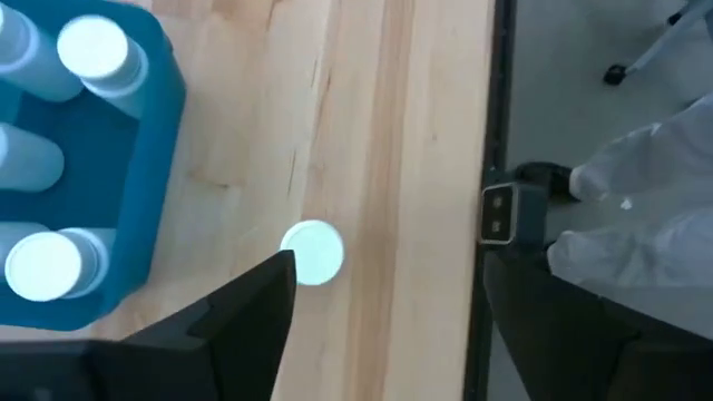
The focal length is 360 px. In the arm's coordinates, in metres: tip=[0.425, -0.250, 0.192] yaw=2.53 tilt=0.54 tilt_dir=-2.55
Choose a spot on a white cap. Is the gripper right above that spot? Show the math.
White cap: pixel (313, 238)
Spot straight below the gripper: (341, 264)
Gap right in the picture ≈ -0.017 m
Gap up in the picture ≈ 0.015 m
Picture right, in the arm's axes = (cos(yaw), sin(yaw)) = (cos(2.53), sin(2.53)) = (-0.819, 0.574)
Picture up, in the arm's axes = (-sin(yaw), cos(yaw)) = (-0.574, -0.819)
Move = gap right × picture right + gap up × picture up = -0.017 × (-0.819, 0.574) + 0.015 × (-0.574, -0.819) = (0.005, -0.022) m
Target = tip + move = (0.425, -0.250) + (0.005, -0.022) = (0.430, -0.272) m
Distance to move = √(0.005² + (-0.022)²) = 0.023 m
Lined up (within 0.02 m)? 0.023 ≥ 0.02, so no
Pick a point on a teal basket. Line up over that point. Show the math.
Teal basket: pixel (107, 194)
Spot straight below the gripper: (341, 264)
Gap right in the picture ≈ -0.157 m
Gap up in the picture ≈ 0.050 m
Picture right, in the arm's axes = (cos(yaw), sin(yaw)) = (cos(2.53), sin(2.53)) = (-0.819, 0.574)
Picture up, in the arm's axes = (-sin(yaw), cos(yaw)) = (-0.574, -0.819)
Move = gap right × picture right + gap up × picture up = -0.157 × (-0.819, 0.574) + 0.050 × (-0.574, -0.819) = (0.100, -0.131) m
Target = tip + move = (0.425, -0.250) + (0.100, -0.131) = (0.525, -0.381) m
Distance to move = √(0.100² + (-0.131)²) = 0.165 m
Lined up to begin with (within 0.02 m)? 0.165 ≥ 0.02, so no
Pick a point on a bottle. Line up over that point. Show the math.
Bottle: pixel (33, 70)
Spot straight below the gripper: (341, 264)
Gap right in the picture ≈ -0.183 m
Gap up in the picture ≈ 0.117 m
Picture right, in the arm's axes = (cos(yaw), sin(yaw)) = (cos(2.53), sin(2.53)) = (-0.819, 0.574)
Picture up, in the arm's axes = (-sin(yaw), cos(yaw)) = (-0.574, -0.819)
Move = gap right × picture right + gap up × picture up = -0.183 × (-0.819, 0.574) + 0.117 × (-0.574, -0.819) = (0.083, -0.201) m
Target = tip + move = (0.425, -0.250) + (0.083, -0.201) = (0.508, -0.451) m
Distance to move = √(0.083² + (-0.201)²) = 0.217 m
Lined up to begin with (within 0.02 m)? 0.217 ≥ 0.02, so no
